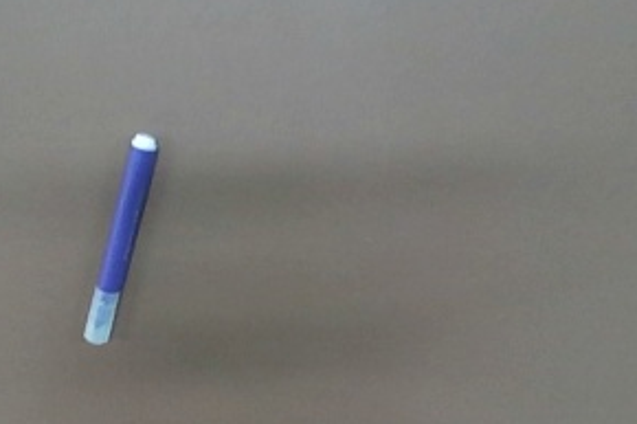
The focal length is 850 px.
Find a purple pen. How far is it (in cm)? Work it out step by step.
Position in the image: (139, 172)
Edge pixels: (95, 344), (147, 135)
Apparent span = sqrt((147 - 95)**2 + (344 - 135)**2) = 215 px
Actual span ~ 13.5 cm
Depth = focal length * actual span / apparent span = 850 * 13.5 / 215 = 53.4 cm
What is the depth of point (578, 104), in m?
0.471
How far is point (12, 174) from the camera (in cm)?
50.4
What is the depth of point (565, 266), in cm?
50.1
